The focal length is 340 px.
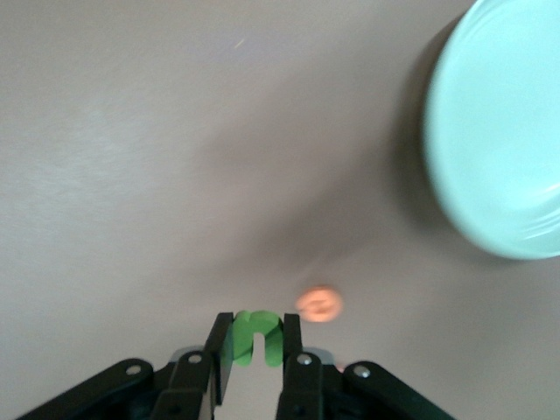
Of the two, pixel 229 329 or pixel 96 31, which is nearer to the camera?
pixel 229 329

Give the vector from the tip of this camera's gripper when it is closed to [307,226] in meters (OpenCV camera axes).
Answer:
(0.029, -0.049, 0.078)

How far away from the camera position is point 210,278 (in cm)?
23.8

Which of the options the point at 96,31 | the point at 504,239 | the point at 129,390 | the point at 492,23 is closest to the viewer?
the point at 129,390

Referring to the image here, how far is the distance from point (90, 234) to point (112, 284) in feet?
0.12

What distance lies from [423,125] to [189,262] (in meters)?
0.19

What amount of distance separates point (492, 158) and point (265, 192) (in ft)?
0.55

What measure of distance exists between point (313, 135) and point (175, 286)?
141 millimetres

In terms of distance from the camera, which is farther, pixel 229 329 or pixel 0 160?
pixel 0 160

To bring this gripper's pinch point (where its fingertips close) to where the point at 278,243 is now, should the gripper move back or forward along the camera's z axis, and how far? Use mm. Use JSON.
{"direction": "forward", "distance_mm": 77}

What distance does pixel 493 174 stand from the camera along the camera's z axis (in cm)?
24.9

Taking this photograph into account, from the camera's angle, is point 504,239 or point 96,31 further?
point 504,239

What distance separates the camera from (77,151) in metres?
0.21

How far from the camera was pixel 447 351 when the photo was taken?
0.926 feet

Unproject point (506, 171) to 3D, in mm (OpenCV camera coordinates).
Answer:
(167, -29, 250)

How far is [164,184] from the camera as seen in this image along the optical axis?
0.22 metres

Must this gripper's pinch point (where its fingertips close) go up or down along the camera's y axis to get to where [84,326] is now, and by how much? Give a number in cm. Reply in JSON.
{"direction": "down", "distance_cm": 2.0}

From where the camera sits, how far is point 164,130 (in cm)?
21.5

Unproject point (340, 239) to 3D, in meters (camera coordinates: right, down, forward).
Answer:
(0.043, 0.020, 0.247)

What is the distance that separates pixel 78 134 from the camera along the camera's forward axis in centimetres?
20.7

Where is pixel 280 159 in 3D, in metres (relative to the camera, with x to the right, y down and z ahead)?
(-0.001, -0.035, 0.229)

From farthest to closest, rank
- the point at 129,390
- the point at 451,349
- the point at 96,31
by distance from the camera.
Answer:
the point at 451,349 → the point at 96,31 → the point at 129,390

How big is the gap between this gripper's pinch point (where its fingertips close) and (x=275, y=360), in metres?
0.01

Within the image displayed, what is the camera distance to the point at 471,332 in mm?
282

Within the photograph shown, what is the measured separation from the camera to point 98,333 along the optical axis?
0.767 feet

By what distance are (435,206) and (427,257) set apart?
0.04 metres

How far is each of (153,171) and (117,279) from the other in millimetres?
78
